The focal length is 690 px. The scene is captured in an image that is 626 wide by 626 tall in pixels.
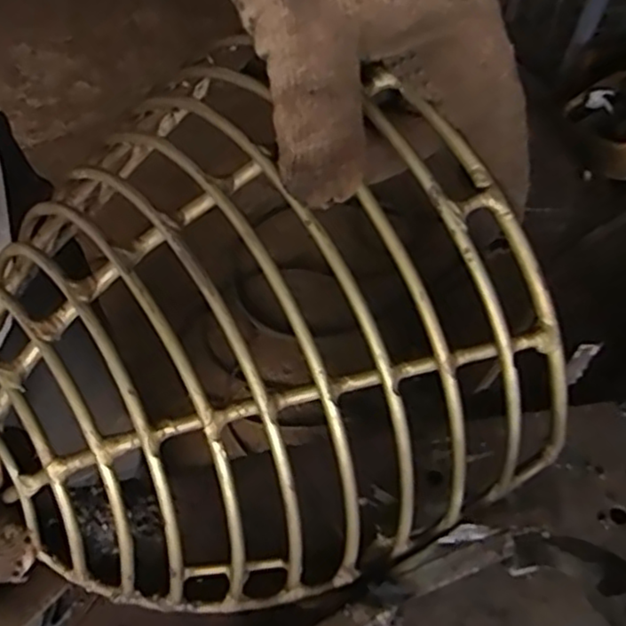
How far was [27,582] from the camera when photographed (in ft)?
0.875

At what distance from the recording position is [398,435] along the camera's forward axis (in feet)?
0.786

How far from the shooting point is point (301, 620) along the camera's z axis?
0.269 m

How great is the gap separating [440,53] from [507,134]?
0.116 ft

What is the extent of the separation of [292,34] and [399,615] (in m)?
0.219

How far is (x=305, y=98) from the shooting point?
217mm

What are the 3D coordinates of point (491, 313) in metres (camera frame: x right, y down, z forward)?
(0.060, 0.000, 0.237)

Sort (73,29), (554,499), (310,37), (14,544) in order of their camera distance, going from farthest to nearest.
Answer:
(73,29), (554,499), (14,544), (310,37)

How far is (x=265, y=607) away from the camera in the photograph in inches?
10.55

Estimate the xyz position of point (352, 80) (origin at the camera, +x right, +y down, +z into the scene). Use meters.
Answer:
(0.013, -0.075, 0.225)

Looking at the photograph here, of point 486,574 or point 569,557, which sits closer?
point 569,557

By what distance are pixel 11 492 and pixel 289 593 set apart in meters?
0.120

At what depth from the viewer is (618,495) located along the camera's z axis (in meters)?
0.308

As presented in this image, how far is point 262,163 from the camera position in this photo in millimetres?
239

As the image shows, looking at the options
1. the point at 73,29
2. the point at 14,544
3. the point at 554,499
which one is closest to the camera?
the point at 14,544

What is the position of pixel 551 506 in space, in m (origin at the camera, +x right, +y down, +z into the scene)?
(0.104, 0.085, 0.305)

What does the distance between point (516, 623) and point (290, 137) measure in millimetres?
206

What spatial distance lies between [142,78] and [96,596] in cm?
159.2

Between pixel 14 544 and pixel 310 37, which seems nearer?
pixel 310 37

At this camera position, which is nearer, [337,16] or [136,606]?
[337,16]

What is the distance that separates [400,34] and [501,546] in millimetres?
186

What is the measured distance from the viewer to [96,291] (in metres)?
0.230

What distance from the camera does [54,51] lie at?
1617mm
